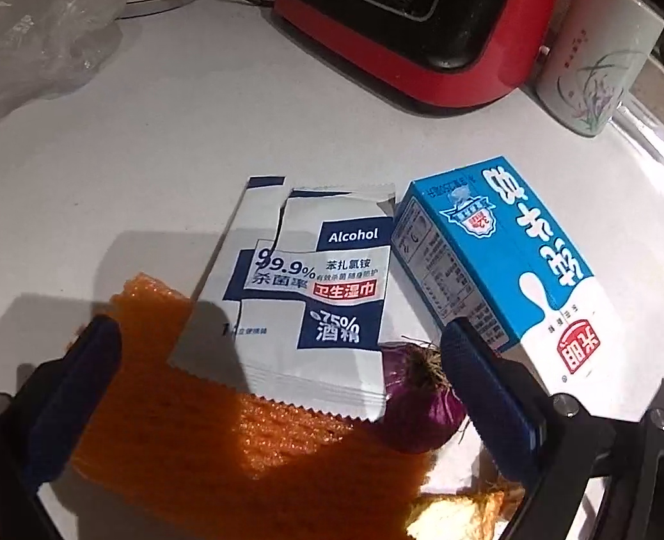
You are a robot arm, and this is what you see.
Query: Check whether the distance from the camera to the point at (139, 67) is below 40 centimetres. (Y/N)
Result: Y
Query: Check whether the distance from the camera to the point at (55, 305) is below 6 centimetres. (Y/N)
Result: N
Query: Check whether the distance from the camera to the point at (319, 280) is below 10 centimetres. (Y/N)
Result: N
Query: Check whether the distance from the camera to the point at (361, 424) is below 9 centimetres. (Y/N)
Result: N
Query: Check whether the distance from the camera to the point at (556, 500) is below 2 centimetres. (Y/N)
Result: N
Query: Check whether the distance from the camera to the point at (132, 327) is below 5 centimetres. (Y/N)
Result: N
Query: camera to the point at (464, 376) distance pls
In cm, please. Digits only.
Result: 10.2
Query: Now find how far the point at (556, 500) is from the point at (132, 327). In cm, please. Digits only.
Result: 12.9
